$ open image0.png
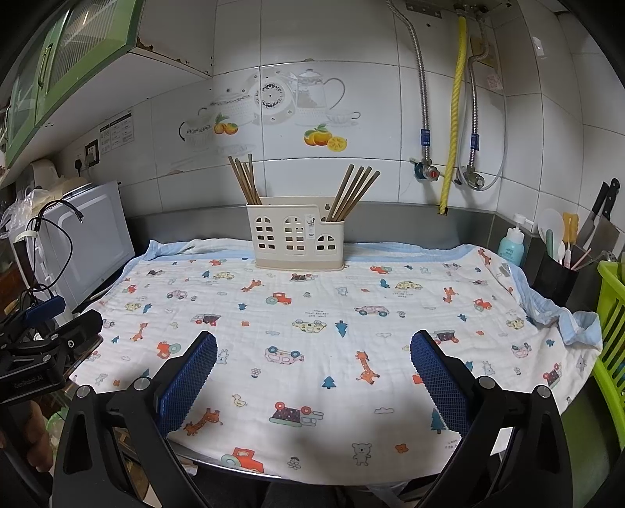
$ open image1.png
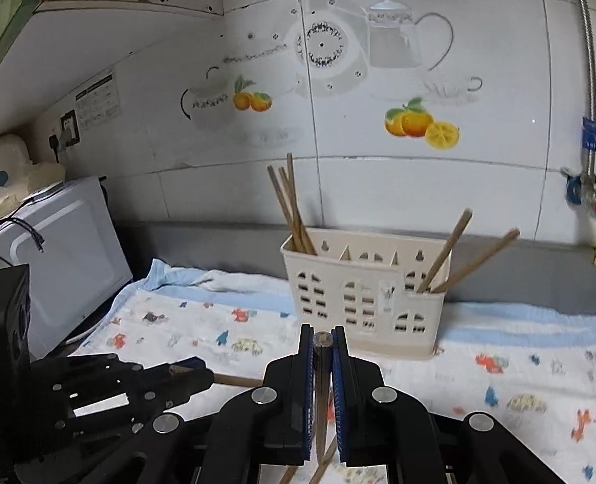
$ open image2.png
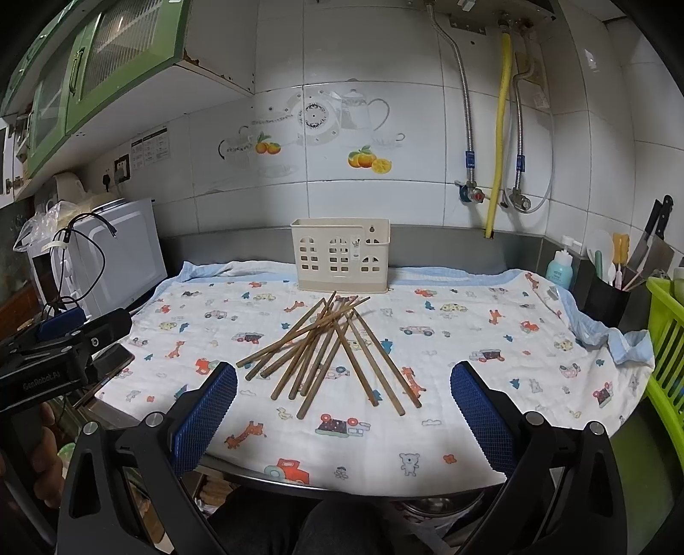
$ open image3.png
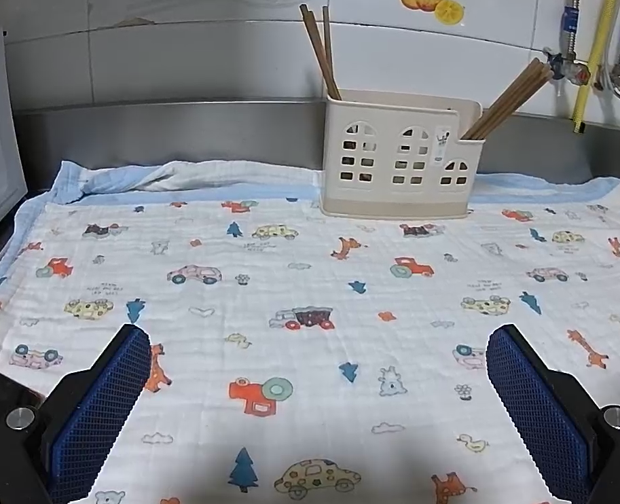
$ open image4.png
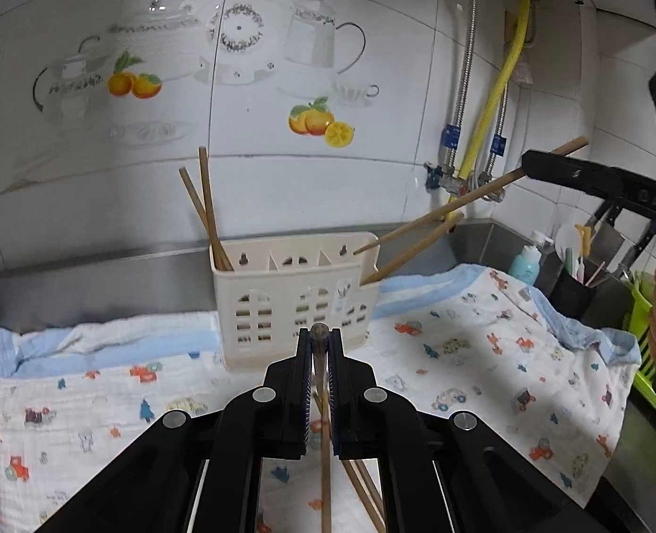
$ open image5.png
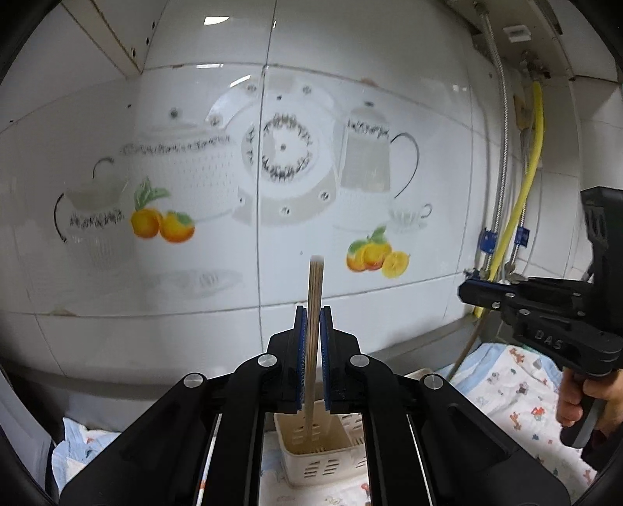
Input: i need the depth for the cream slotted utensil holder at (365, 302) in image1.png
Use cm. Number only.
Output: 35.0
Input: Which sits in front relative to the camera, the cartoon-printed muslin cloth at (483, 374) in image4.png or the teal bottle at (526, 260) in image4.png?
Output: cartoon-printed muslin cloth
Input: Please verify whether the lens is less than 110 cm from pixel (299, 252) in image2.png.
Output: yep
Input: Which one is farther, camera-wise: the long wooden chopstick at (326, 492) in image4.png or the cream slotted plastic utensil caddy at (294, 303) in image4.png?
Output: cream slotted plastic utensil caddy
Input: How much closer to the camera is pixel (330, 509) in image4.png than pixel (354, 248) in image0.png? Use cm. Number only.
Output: 38.3
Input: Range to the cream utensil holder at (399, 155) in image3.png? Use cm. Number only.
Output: 45.8
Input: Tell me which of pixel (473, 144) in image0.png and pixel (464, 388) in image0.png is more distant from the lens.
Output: pixel (473, 144) in image0.png
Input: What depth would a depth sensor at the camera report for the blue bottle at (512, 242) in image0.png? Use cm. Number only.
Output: 40.7
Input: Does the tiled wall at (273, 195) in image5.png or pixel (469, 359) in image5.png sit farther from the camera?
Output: pixel (469, 359) in image5.png
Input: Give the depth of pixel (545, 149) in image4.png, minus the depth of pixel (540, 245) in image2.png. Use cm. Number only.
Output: -8.4
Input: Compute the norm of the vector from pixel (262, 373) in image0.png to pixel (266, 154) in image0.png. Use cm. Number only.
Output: 47.4
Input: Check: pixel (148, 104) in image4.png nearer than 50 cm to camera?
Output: yep
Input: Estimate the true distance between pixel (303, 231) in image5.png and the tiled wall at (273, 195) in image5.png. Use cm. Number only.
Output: 4.9
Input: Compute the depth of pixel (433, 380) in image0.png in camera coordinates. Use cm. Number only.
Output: 8.2
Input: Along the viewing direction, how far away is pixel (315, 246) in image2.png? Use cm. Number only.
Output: 50.9
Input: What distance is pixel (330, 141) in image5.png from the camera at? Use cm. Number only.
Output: 22.3
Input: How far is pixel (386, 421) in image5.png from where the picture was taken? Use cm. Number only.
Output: 5.0
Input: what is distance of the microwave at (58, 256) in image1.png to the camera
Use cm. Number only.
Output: 45.3
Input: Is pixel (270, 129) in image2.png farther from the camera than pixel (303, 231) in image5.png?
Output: yep
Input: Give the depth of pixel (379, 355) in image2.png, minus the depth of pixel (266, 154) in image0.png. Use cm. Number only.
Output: -16.1
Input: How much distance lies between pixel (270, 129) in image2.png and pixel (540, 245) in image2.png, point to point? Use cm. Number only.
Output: 76.0
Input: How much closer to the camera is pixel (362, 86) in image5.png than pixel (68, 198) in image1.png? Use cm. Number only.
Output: 25.3
